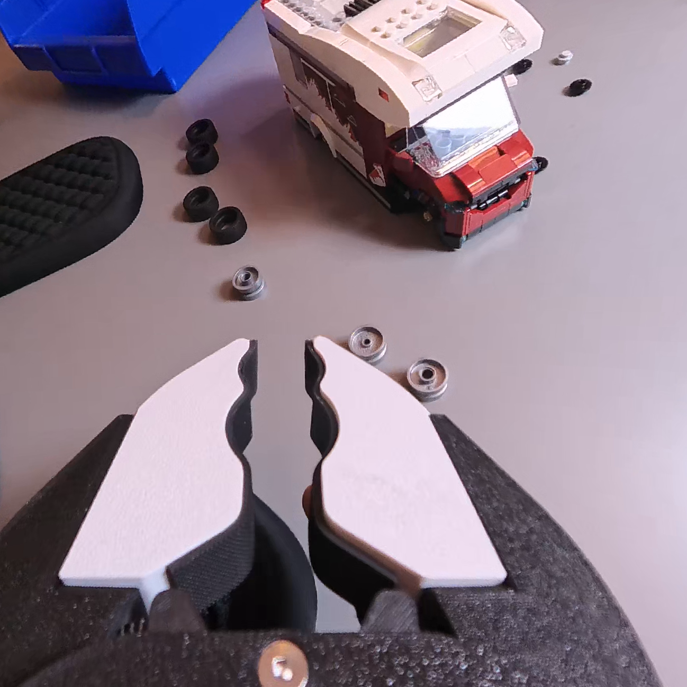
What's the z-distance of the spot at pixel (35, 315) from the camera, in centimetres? 28.0 cm
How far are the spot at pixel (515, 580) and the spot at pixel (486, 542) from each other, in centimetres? 0.7 cm
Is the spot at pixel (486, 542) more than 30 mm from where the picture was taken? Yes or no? Yes
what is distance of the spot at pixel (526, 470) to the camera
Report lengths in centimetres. 18.2 cm
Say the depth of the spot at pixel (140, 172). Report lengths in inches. 13.4 in
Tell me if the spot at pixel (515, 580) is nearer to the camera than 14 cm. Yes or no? Yes
